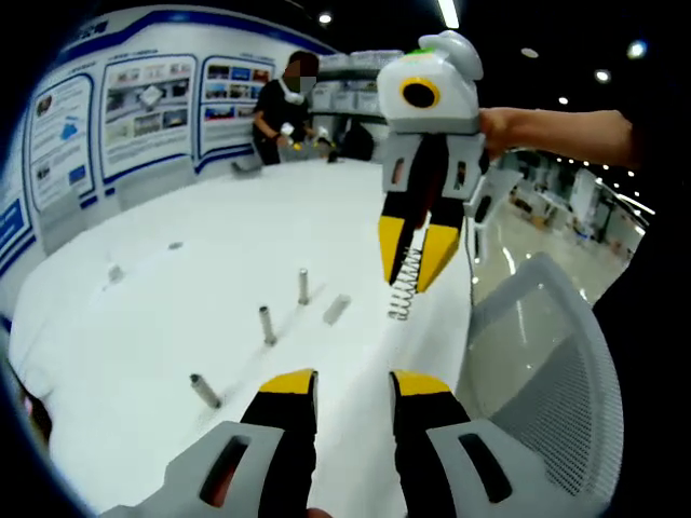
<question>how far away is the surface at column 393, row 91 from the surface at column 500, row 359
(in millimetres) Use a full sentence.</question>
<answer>The vector from the surface at column 500, row 359 to the surface at column 393, row 91 has a length of 343 mm.</answer>
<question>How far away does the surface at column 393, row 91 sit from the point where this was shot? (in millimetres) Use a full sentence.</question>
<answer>The image puts the surface at column 393, row 91 at a depth of 123 mm.</answer>
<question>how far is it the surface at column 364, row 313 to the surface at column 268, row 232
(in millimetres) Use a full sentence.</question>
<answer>Measured in 3D, the distance from the surface at column 364, row 313 to the surface at column 268, row 232 is 316 mm.</answer>
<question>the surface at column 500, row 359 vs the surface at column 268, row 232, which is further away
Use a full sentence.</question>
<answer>Of the pair the surface at column 500, row 359 and the surface at column 268, row 232, the one farther out is the surface at column 268, row 232.</answer>
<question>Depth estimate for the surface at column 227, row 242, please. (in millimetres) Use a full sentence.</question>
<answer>The camera's distance to the surface at column 227, row 242 comes out to 456 mm.</answer>
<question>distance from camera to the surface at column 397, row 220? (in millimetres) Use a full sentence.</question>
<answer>The z-distance from the camera to the surface at column 397, row 220 is 157 mm.</answer>
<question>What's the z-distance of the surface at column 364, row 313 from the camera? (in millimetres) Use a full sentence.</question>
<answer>The surface at column 364, row 313 has a depth from the camera of 328 mm.</answer>
